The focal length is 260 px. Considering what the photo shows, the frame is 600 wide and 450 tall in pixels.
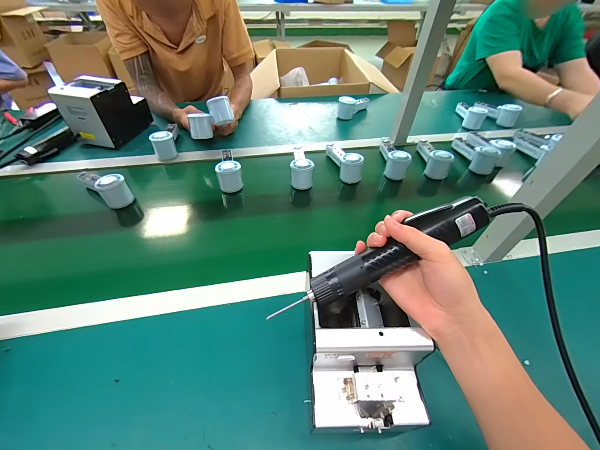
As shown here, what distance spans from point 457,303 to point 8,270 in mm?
2097

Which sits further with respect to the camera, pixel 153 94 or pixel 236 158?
pixel 153 94

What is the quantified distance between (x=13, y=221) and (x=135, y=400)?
1539 mm

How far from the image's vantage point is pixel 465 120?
0.909 meters

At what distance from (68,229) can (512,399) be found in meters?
1.934

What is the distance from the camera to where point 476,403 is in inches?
10.34

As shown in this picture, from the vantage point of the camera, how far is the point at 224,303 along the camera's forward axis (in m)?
0.452

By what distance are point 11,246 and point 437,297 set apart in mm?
1975

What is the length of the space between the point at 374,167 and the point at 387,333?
633 millimetres

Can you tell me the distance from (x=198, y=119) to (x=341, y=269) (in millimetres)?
600

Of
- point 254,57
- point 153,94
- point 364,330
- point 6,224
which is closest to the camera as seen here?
point 364,330

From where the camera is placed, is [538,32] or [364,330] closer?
[364,330]

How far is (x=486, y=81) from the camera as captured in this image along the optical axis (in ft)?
3.655

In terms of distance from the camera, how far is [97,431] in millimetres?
333

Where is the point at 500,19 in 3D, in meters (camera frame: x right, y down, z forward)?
(0.755, -0.775, 0.992)

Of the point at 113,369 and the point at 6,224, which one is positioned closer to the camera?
the point at 113,369

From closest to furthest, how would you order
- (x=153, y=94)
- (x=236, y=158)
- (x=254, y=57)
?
1. (x=236, y=158)
2. (x=153, y=94)
3. (x=254, y=57)

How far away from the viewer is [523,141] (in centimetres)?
81.3

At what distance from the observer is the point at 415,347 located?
27.0cm

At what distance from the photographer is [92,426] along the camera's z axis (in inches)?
13.23

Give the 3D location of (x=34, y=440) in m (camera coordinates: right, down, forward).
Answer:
(-0.326, 0.265, 0.324)

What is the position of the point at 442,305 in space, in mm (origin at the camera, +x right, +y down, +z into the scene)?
(138, 78, 254)

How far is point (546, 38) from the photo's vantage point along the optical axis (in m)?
1.063
